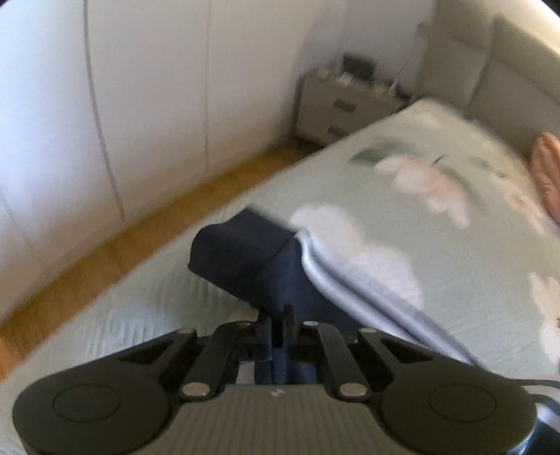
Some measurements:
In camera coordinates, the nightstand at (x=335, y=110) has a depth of 123.2 cm.
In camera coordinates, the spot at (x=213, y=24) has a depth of 73.5 cm.
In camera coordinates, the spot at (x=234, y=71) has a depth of 95.8 cm.
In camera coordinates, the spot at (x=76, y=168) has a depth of 66.5 cm.
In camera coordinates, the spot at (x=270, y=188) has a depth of 31.6 cm.
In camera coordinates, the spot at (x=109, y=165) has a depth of 77.3 cm.
